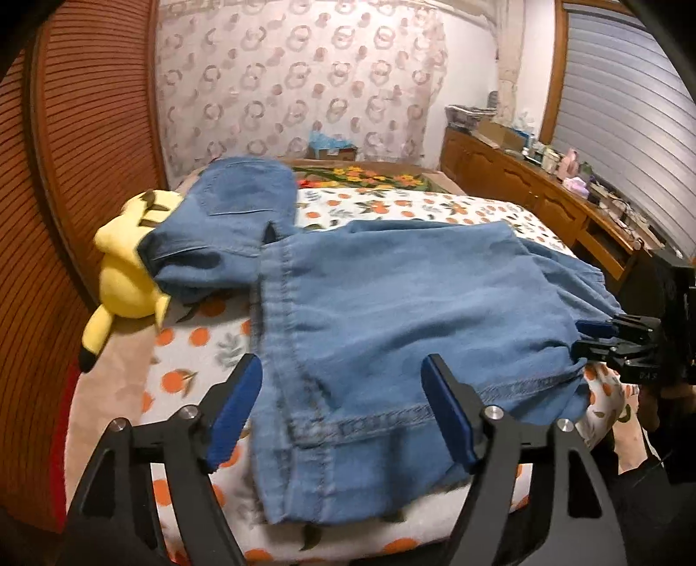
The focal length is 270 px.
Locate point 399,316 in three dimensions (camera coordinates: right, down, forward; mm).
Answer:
(46, 18, 208)

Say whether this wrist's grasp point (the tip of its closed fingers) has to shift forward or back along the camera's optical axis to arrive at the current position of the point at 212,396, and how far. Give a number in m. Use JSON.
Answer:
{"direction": "back", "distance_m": 0.050}

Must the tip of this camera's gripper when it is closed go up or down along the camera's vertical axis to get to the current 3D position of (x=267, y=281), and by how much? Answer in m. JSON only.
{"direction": "up", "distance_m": 0.043}

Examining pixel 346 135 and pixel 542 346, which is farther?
pixel 346 135

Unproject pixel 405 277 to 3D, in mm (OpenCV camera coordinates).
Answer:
(60, -15, 246)

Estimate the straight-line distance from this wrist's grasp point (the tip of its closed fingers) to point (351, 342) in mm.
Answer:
48

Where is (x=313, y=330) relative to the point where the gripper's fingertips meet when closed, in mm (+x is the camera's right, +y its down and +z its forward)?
(-19, -9, 59)

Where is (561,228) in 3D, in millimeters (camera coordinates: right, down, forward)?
(1193, -347, 1065)

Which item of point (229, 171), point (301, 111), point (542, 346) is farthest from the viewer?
point (301, 111)

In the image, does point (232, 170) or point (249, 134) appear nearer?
point (232, 170)

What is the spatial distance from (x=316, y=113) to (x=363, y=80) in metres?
0.450

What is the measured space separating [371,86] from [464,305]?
2.074m

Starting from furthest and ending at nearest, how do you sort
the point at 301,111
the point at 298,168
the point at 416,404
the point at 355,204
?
the point at 301,111 → the point at 298,168 → the point at 355,204 → the point at 416,404

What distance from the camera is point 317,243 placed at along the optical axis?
226 millimetres

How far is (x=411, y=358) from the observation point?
0.167 m

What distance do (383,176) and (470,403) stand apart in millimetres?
1391

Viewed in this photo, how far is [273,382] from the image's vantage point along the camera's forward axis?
15.6cm

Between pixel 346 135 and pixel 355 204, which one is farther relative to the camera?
pixel 346 135

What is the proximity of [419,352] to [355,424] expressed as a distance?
0.066m

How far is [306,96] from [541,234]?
1.862 metres

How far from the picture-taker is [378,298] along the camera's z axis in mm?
226

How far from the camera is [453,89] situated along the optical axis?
1.634 metres

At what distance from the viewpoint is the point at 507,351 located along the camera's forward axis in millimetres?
170

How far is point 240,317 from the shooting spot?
0.768 ft

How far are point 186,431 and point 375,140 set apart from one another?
223.2cm

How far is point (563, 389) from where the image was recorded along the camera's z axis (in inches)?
5.97

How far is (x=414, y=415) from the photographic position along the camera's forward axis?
13.6cm
